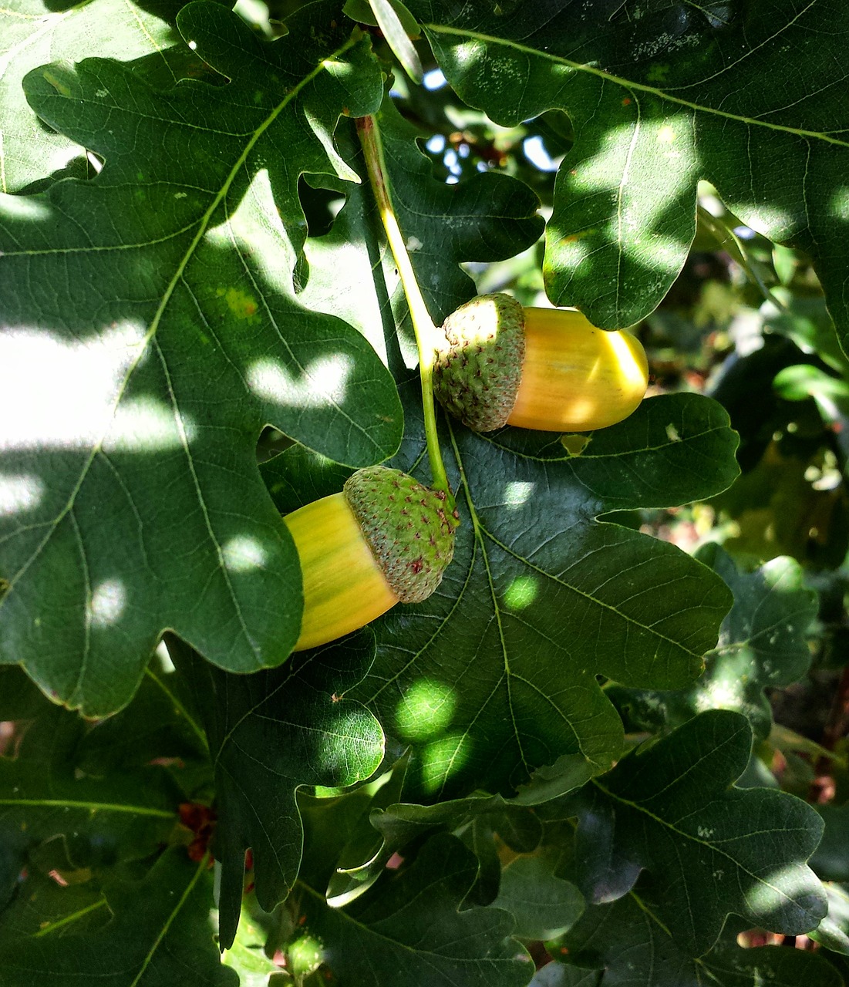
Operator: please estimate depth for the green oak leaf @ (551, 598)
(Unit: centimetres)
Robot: 18.7 centimetres.
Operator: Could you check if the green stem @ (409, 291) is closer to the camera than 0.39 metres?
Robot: Yes.
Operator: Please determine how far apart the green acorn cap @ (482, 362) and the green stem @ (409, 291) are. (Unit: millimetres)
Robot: roughly 14 millimetres
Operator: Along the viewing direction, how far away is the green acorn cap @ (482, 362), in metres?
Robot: 0.176 metres from the camera.
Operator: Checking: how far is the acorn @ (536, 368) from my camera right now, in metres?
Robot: Approximately 0.180 metres.
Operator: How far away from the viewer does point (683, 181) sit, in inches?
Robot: Its depth is about 6.9 inches.
